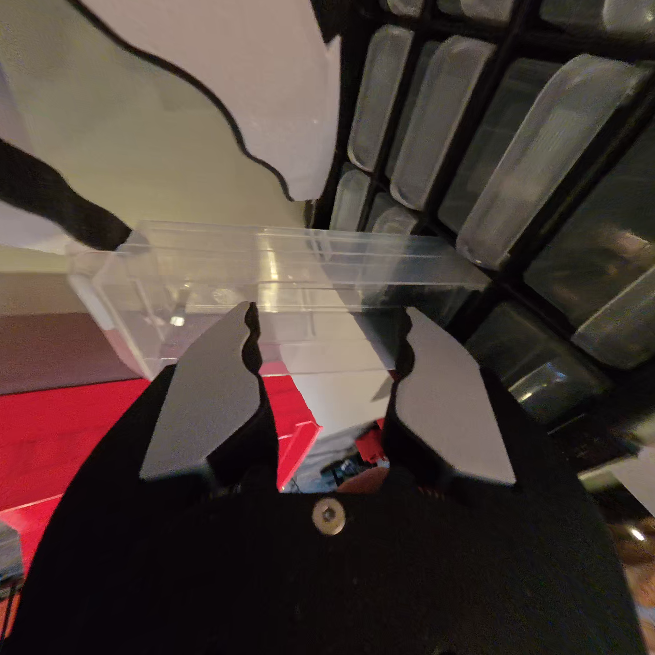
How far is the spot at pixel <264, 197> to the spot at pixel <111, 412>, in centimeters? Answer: Best guess: 22.8 centimeters.
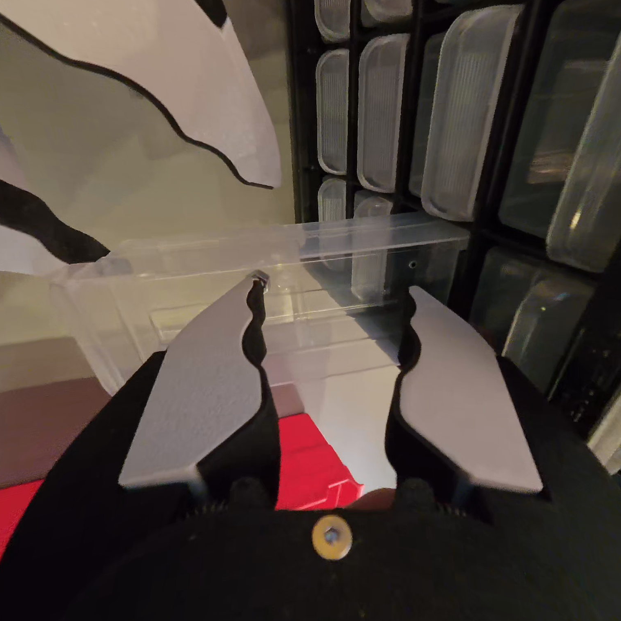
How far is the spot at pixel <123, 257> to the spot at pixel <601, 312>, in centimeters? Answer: Best guess: 13.7 centimeters.
